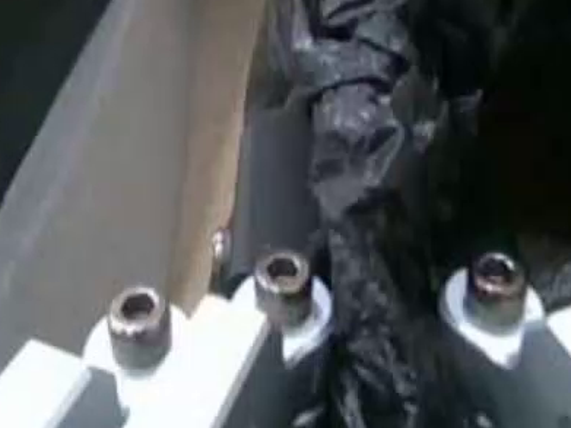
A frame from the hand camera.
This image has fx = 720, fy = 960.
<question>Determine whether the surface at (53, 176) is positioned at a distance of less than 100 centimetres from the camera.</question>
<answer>Yes.</answer>
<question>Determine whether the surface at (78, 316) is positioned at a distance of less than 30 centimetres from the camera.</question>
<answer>No.</answer>
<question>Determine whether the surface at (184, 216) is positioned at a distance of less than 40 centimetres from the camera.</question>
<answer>No.</answer>
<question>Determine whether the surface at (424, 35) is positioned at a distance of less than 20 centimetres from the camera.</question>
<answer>Yes.</answer>
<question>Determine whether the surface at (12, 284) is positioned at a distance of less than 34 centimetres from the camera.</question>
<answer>No.</answer>
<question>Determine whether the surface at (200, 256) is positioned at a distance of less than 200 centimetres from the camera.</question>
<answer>Yes.</answer>
